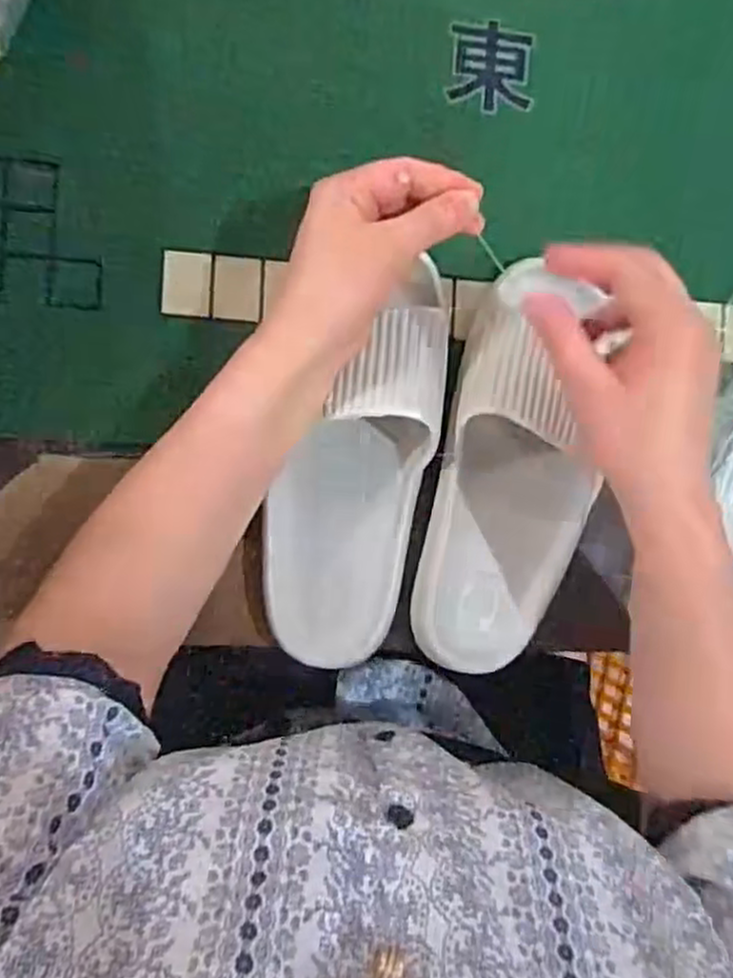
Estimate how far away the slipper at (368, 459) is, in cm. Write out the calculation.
Edge pixels: (420, 256), (316, 668)
True size across the line of sight: about 25.6 cm
Size in pixels = sqrt((420 - 316)^2 + (668 - 256)^2) = 425 px
Focal length: about 740 px
Depth = focal length * true size / size in pixels = 740 * 25.6 / 425 = 44.6 cm
